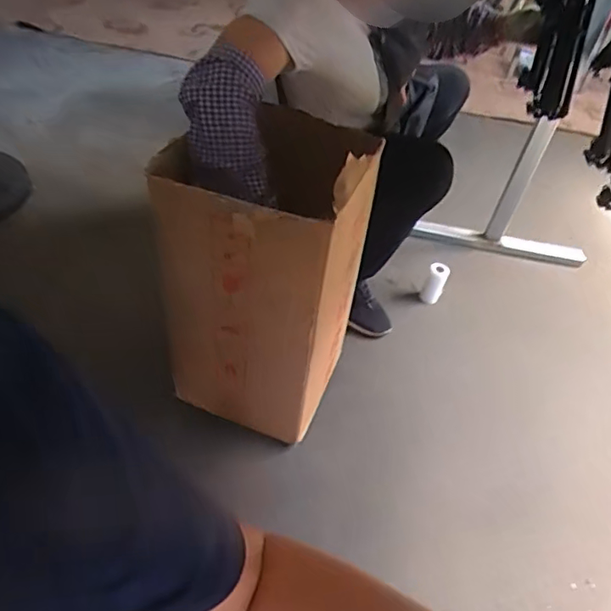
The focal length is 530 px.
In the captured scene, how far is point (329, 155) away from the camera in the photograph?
0.93 metres

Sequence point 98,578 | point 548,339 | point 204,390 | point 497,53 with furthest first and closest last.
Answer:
point 497,53 → point 548,339 → point 204,390 → point 98,578

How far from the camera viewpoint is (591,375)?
1.28m

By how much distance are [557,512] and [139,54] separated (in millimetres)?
2118

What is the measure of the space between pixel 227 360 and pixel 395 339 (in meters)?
0.61

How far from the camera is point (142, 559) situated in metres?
0.27

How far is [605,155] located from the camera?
894mm

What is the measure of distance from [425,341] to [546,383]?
30.5 centimetres

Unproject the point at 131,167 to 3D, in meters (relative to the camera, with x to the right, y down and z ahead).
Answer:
(-0.492, -0.389, 1.508)

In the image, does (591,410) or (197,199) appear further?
(591,410)

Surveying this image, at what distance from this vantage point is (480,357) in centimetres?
135.7

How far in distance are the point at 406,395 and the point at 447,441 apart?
0.15 m

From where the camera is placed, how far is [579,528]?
1.09m

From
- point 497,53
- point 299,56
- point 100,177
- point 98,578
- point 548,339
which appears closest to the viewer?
point 98,578

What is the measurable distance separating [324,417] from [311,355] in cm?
52.4

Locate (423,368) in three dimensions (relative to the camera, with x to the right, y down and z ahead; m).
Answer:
(0.302, 0.163, 1.375)

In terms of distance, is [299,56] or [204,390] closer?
[299,56]

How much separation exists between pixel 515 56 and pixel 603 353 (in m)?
1.70

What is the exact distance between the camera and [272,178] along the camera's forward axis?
92.8 cm

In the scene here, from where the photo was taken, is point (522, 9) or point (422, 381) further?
point (422, 381)

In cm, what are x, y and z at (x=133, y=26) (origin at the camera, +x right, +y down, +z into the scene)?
(-74.3, -120.6, 231.2)

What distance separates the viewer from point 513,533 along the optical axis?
1115 mm

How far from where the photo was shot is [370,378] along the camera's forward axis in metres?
1.39
